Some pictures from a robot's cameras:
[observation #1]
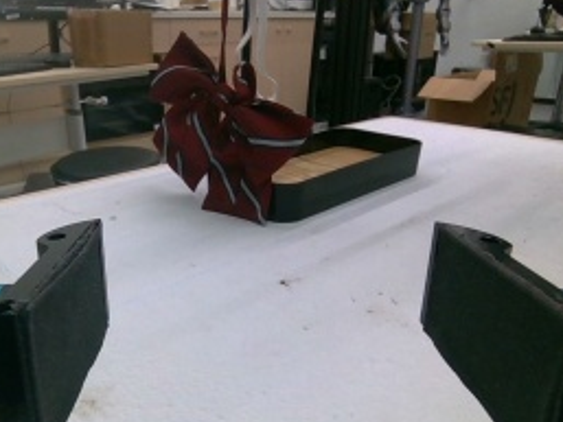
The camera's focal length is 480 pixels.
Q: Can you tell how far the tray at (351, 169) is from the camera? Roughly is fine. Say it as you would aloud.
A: thirty-nine centimetres
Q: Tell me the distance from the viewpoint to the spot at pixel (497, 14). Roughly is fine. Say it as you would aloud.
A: three hundred sixty-six centimetres
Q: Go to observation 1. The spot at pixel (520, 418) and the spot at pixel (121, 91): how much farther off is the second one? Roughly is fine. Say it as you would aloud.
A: two hundred fifty-eight centimetres
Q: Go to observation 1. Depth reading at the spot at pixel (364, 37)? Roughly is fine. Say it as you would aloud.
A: two hundred sixty centimetres
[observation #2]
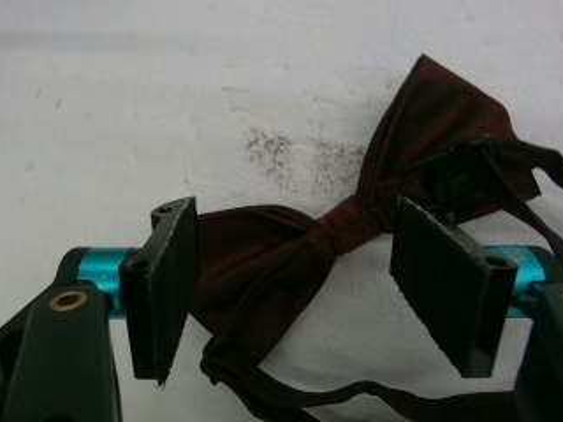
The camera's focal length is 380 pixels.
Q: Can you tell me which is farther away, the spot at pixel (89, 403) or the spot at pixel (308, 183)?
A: the spot at pixel (308, 183)
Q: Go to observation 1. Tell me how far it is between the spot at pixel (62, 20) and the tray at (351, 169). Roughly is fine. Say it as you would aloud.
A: one hundred seventy-one centimetres
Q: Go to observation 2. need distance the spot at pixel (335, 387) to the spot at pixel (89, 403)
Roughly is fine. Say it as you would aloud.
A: ten centimetres
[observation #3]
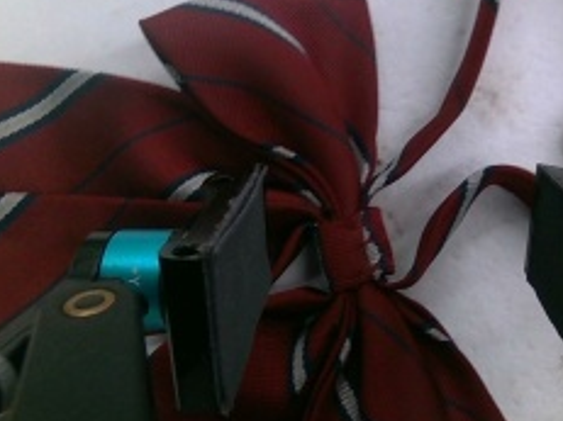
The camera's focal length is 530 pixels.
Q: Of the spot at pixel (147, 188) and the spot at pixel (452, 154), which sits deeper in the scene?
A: the spot at pixel (452, 154)
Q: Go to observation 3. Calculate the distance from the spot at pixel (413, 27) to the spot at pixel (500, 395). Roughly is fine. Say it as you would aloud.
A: ten centimetres
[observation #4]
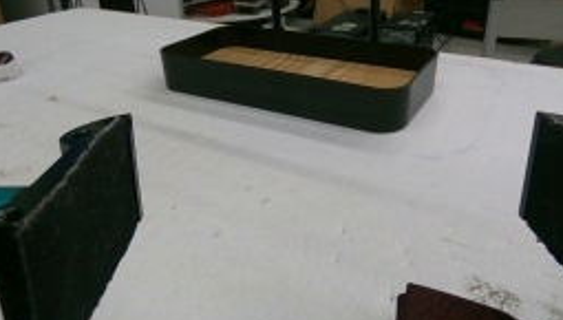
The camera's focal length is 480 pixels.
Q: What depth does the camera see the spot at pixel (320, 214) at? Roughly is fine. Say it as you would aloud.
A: twenty-three centimetres
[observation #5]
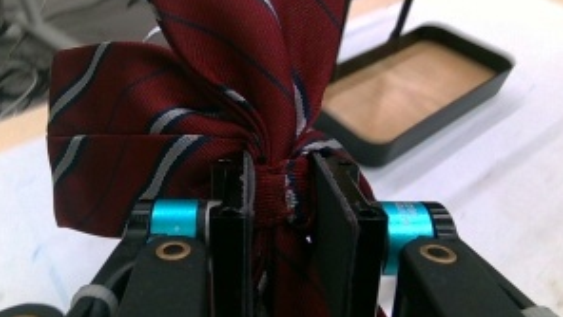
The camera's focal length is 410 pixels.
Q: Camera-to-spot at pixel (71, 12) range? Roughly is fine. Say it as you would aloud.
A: one hundred eighty-three centimetres
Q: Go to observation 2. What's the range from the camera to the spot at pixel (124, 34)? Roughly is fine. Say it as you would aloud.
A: eighteen centimetres
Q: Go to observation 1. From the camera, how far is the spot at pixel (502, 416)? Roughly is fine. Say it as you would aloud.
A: eight centimetres
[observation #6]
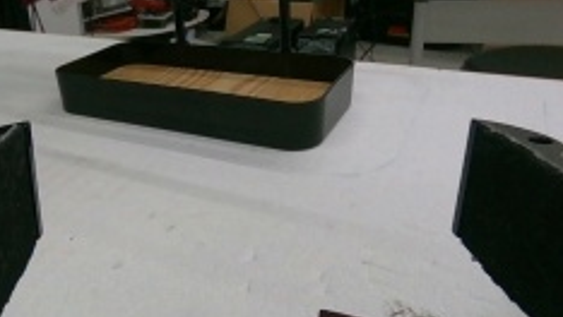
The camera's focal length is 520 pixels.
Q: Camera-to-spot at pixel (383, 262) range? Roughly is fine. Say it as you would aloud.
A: twenty-two centimetres
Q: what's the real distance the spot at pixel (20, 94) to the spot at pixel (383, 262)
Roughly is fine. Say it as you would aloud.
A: thirty-two centimetres
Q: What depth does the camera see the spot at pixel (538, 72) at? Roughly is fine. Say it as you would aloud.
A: one hundred twelve centimetres
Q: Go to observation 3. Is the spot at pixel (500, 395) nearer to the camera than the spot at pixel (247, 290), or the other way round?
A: the spot at pixel (247, 290)
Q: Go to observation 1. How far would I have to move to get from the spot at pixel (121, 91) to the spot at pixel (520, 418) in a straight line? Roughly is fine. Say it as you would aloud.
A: two hundred eighty-five centimetres
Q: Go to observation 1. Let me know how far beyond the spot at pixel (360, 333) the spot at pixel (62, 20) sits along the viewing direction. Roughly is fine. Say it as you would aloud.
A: one hundred forty-seven centimetres
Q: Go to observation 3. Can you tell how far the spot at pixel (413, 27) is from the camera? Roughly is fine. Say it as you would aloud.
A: fourteen centimetres
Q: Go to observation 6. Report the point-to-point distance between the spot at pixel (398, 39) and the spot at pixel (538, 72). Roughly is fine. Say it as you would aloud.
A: one hundred seventy-nine centimetres
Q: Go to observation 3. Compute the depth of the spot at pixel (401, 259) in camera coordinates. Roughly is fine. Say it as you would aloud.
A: thirteen centimetres
